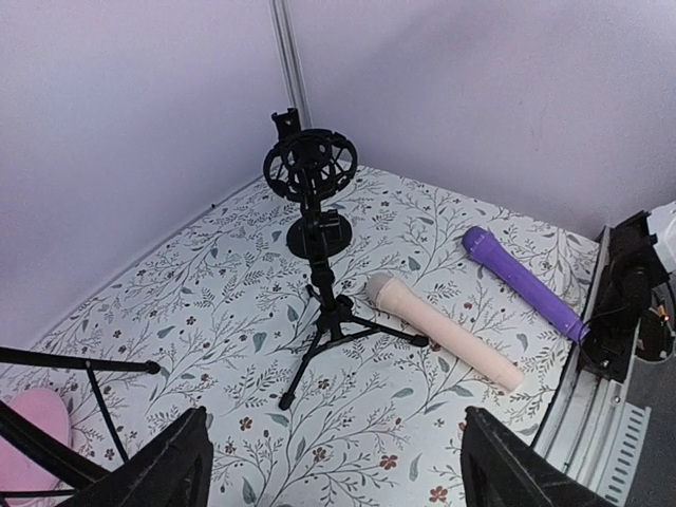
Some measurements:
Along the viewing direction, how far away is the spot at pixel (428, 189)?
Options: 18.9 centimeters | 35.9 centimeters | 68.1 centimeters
68.1 centimeters
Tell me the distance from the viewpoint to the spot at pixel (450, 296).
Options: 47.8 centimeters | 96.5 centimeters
47.8 centimeters
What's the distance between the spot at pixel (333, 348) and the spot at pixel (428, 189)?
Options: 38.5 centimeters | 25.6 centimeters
38.5 centimeters
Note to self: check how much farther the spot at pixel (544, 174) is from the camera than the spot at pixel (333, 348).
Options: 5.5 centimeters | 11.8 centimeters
11.8 centimeters
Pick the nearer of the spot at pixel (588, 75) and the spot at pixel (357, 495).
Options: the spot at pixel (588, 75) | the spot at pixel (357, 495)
the spot at pixel (357, 495)
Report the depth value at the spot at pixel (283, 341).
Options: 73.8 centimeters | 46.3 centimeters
46.3 centimeters
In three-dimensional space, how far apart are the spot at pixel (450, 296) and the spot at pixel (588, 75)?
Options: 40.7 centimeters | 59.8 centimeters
40.7 centimeters
